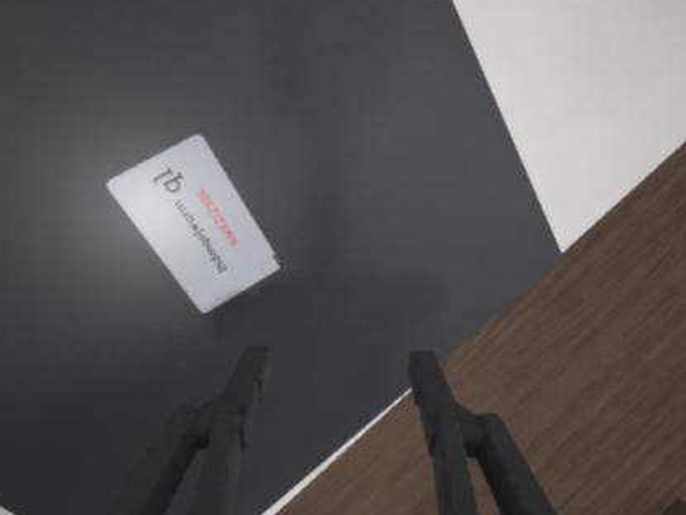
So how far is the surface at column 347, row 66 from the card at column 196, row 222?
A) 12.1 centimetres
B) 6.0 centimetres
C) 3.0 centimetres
A
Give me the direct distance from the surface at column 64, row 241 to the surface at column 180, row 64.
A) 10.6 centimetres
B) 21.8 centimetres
A
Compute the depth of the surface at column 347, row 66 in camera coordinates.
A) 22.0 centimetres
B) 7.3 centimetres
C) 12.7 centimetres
A
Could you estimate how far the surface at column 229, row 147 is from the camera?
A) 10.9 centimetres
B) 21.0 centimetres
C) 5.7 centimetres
B
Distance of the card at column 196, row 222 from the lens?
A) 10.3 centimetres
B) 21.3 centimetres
B
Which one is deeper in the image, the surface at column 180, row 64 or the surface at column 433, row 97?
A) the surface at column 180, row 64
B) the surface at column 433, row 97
B
